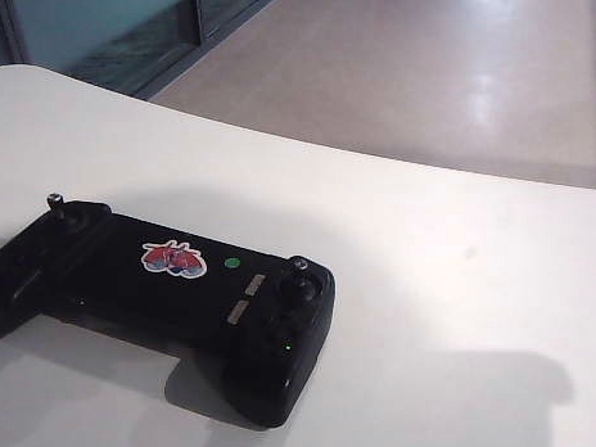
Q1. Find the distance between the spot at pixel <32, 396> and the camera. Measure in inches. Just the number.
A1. 13.5

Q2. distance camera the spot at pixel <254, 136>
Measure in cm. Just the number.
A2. 57.4

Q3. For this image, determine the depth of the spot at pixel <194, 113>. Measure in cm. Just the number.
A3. 213.3

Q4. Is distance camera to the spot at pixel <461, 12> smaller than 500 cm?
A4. yes

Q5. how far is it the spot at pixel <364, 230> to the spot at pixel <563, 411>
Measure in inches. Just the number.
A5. 7.6

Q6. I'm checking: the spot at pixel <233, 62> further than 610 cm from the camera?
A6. no

